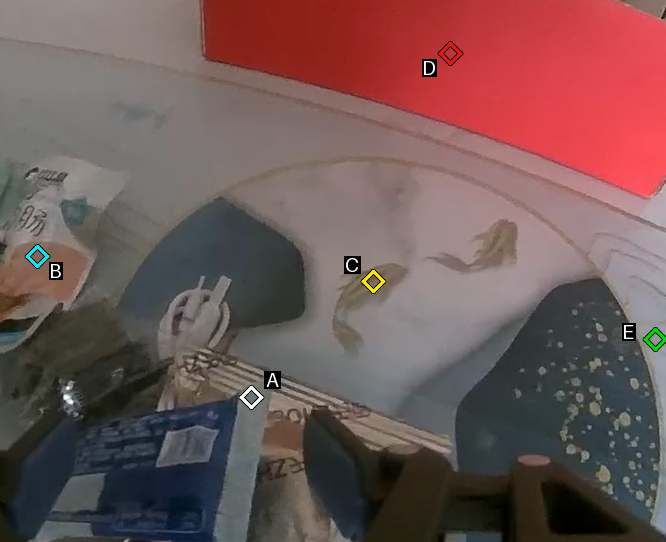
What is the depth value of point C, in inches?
10.3in.
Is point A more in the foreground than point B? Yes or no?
Yes.
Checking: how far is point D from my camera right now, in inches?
11.5in.
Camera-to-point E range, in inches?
10.6in.
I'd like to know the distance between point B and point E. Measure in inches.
11.3in.
